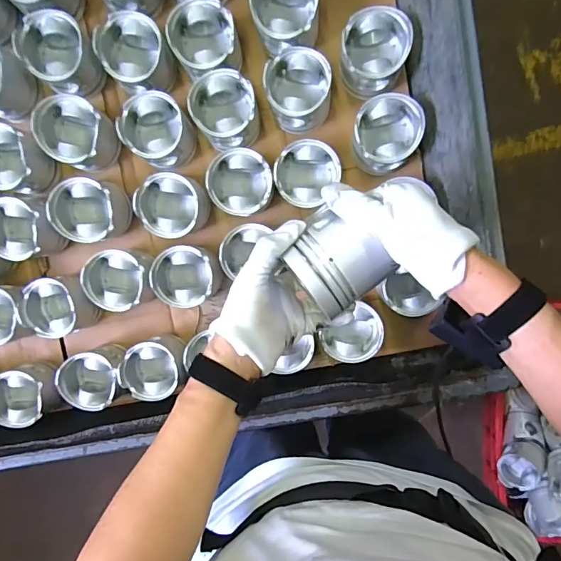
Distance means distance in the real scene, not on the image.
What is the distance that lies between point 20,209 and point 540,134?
1.200 metres

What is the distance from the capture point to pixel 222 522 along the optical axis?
419 mm

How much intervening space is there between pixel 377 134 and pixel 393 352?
0.343m

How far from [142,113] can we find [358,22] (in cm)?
32.6

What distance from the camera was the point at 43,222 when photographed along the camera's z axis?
65.5cm

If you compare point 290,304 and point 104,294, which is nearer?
point 290,304

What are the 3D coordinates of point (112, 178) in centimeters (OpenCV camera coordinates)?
(-26.8, -16.0, 72.0)

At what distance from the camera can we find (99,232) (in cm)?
66.7

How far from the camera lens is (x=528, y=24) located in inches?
45.19

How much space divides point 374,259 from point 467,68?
289 millimetres

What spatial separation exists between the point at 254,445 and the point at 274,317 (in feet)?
0.733

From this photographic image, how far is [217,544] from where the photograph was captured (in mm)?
367

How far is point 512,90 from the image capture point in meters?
1.165

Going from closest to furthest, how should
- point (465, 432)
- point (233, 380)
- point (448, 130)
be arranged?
point (233, 380) < point (448, 130) < point (465, 432)

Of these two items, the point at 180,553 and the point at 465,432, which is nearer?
the point at 180,553

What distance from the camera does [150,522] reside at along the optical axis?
1.028ft

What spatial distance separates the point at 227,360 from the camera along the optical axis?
37.2 cm

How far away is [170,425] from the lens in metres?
0.350

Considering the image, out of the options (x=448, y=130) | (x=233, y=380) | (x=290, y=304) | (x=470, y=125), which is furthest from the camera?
(x=448, y=130)

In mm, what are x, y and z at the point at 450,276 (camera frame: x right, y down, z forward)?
(132, -2, 342)

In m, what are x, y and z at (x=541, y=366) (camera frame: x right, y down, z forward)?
(0.197, 0.066, 0.327)

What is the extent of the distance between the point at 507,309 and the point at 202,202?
0.496m
